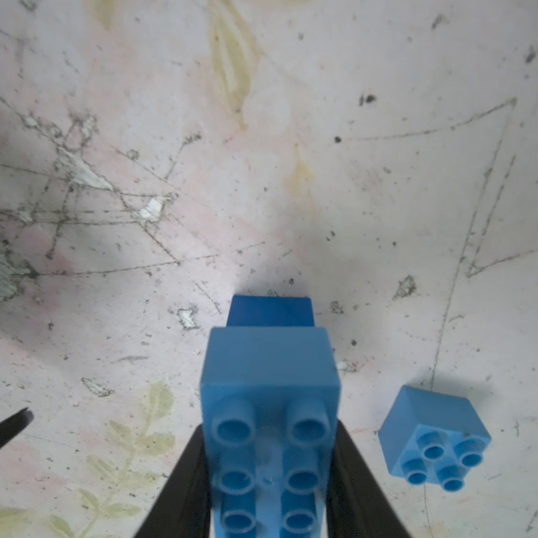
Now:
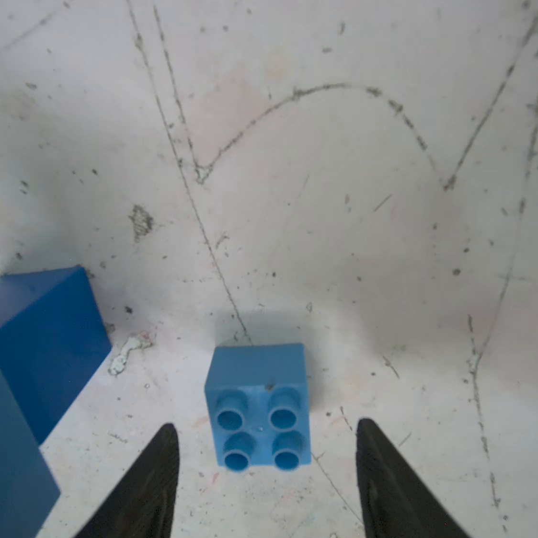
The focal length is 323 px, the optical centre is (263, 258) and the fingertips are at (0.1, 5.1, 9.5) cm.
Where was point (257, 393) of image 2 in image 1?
[454, 437]
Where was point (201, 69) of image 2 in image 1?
[519, 206]
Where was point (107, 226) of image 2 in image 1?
[377, 282]
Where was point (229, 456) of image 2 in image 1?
[416, 473]
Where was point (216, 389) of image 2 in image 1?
[428, 428]
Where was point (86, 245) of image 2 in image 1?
[352, 290]
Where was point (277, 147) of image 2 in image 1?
[536, 272]
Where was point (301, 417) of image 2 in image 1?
[480, 461]
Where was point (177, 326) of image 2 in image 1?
[383, 364]
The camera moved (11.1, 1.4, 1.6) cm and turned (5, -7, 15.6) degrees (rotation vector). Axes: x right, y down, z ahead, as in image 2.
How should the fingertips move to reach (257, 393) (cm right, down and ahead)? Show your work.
Match in image 1: (454, 437)
Lens distortion: small
Corrected for the turn = (454, 437) rotated by (-5, 7, -15.6) degrees = (577, 422)
Shift in x = 577 - 257 = 320 px
Pixels from centre = 577 - 263 = 314 px
Depth = (focal length × move right - pixels from centre × move ahead) / shift = (323 × 11.1 - 314 × 1.6) / 320 = (3585.3 - 502.4) / 320 = 3082.9 / 320 = 9.6 cm
Right of the camera ≈ -0.2 cm
Down from the camera ≈ 3.8 cm
From the fingertips = (right, down, depth) - fingertips = (-0.2, 3.8, 9.6) - (0.1, 5.1, 9.5) = (-0.3, -1.3, 0.1) cm
Would closing now pinch that exact spot? maybe
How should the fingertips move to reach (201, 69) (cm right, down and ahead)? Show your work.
Match in image 1: (519, 206)
Lens distortion: small
Corrected for the turn = (519, 206) rotated by (-5, 7, -15.6) degrees = (561, 152)
Shift in x = 561 - 201 = 360 px
Pixels from centre = 561 - 263 = 298 px
Depth = (focal length × move right - pixels from centre × move ahead) / shift = (323 × 11.1 - 298 × 1.6) / 360 = (3585.3 - 476.8) / 360 = 3108.5 / 360 = 8.6 cm
Right of the camera ≈ -1.7 cm
Down from the camera ≈ -4.7 cm
From the fingertips = (right, down, depth) - fingertips = (-1.7, -4.7, 8.6) - (0.1, 5.1, 9.5) = (-1.8, -9.8, -0.9) cm
Would closing now pinch that exact spot? no
